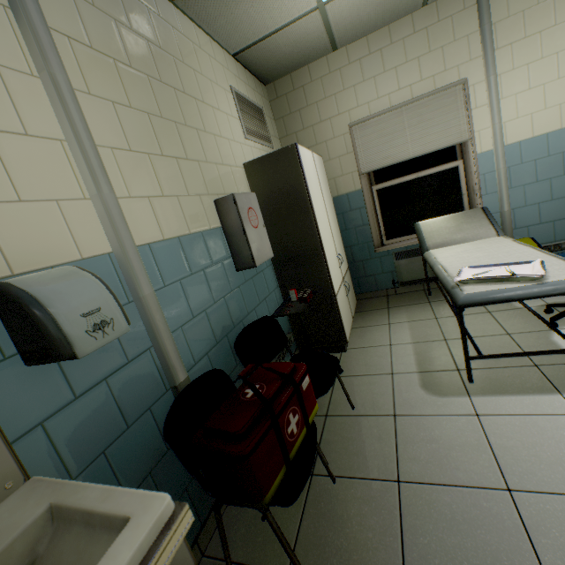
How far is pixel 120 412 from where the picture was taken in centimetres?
123

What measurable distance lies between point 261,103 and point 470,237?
301cm

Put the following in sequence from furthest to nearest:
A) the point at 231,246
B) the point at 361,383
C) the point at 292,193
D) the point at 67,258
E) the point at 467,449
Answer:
the point at 292,193
the point at 361,383
the point at 231,246
the point at 467,449
the point at 67,258

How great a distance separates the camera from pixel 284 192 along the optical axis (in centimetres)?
269

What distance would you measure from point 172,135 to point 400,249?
10.6ft

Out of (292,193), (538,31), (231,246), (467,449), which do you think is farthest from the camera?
(538,31)

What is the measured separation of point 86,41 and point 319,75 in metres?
3.08

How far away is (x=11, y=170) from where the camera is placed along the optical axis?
40.3 inches

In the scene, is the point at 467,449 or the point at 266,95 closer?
the point at 467,449

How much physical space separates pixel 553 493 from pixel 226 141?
313 cm

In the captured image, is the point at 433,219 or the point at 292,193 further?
the point at 433,219

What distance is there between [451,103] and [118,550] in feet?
14.6

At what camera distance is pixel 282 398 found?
1.27 metres

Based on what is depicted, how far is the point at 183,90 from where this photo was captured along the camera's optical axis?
2.10 metres

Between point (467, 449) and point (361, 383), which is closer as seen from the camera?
point (467, 449)

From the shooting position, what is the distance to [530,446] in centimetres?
153

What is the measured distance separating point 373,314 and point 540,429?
2.18 m

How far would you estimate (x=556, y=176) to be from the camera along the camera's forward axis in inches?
128

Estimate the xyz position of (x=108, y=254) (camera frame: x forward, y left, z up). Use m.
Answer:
(1.31, 0.81, 0.13)

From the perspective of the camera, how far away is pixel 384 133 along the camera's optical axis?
361 cm

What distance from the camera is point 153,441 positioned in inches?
52.9

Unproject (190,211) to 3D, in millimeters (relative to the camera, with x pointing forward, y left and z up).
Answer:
(1917, 626, 482)

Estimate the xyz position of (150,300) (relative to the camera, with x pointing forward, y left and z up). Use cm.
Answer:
(142, 66, -9)
